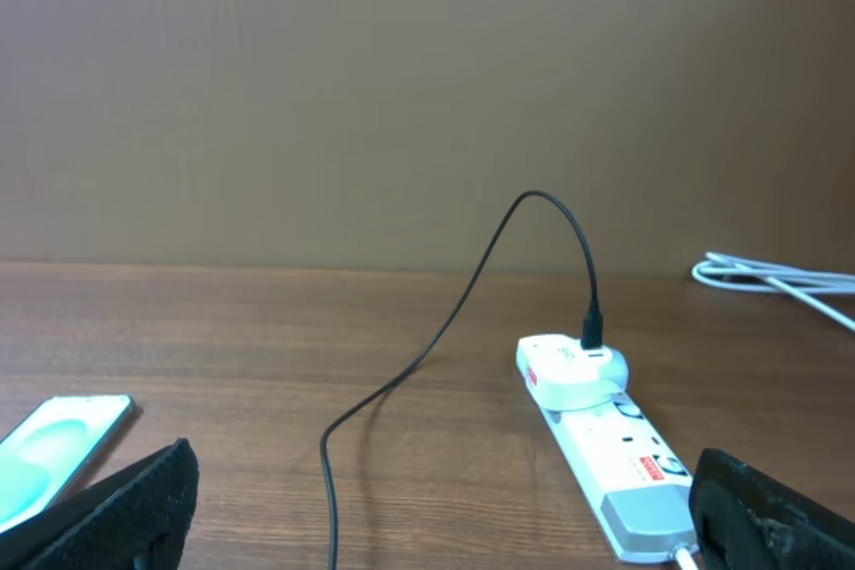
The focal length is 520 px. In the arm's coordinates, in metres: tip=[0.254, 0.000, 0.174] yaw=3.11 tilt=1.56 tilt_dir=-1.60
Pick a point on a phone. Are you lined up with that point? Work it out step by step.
Phone: pixel (35, 461)
Where the gripper would land, going straight down: below the image
Gap right in the image ≈ -0.264 m
Gap up in the image ≈ 0.178 m
Image right, in the arm's axes = (cos(yaw), sin(yaw)) = (cos(3.11), sin(3.11)) = (-1.000, 0.032)
Image up, in the arm's axes = (-sin(yaw), cos(yaw)) = (-0.032, -1.000)
Move = gap right * image right + gap up * image up = -0.264 * (-1.000, 0.032) + 0.178 * (-0.032, -1.000) = (0.258, -0.186) m
New position = tip + move = (0.254, 0.000) + (0.258, -0.186) = (0.512, -0.186) m
Distance to move = sqrt(0.258^2 + (-0.186)^2) = 0.318 m
Lined up (within 0.02 m)? 0.318 >= 0.02, so no
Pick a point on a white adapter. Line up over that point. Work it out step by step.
White adapter: pixel (634, 477)
Where the gripper would land, going straight down: below the image
Gap right in the image ≈ 0.118 m
Gap up in the image ≈ 0.162 m
Image right, in the arm's axes = (cos(yaw), sin(yaw)) = (cos(3.11), sin(3.11)) = (-1.000, 0.032)
Image up, in the arm's axes = (-sin(yaw), cos(yaw)) = (-0.032, -1.000)
Move = gap right * image right + gap up * image up = 0.118 * (-1.000, 0.032) + 0.162 * (-0.032, -1.000) = (-0.123, -0.158) m
New position = tip + move = (0.254, 0.000) + (-0.123, -0.158) = (0.131, -0.158) m
Distance to move = sqrt((-0.123)^2 + (-0.158)^2) = 0.200 m
Already lined up (within 0.02 m)? 0.200 >= 0.02, so no
